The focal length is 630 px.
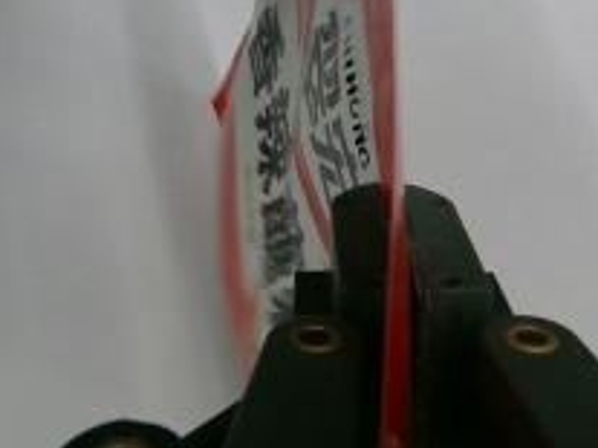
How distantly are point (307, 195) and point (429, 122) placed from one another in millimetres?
164

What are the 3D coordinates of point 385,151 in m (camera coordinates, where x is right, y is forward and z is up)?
(0.014, 0.097, 0.011)

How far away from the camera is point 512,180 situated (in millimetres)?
294

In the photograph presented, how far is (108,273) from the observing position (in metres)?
0.265

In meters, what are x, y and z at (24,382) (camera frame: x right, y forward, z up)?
(-0.106, 0.252, -0.061)

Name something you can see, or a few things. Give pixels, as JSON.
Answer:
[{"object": "thin red film", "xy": [388, 111]}]

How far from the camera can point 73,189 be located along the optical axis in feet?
0.895

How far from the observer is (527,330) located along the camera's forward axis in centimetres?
7.1

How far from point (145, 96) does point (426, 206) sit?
0.215m

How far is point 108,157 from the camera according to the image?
278mm

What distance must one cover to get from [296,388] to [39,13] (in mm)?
283

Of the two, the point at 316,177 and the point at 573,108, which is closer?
the point at 316,177

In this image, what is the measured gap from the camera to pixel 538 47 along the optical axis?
0.315m

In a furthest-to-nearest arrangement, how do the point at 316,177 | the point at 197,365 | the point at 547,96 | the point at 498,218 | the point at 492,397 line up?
the point at 547,96 > the point at 498,218 > the point at 197,365 > the point at 316,177 > the point at 492,397

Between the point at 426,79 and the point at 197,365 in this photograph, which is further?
the point at 426,79

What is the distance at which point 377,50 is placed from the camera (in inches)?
3.86

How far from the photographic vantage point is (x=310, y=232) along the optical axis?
0.152m

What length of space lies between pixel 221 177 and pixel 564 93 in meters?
0.179
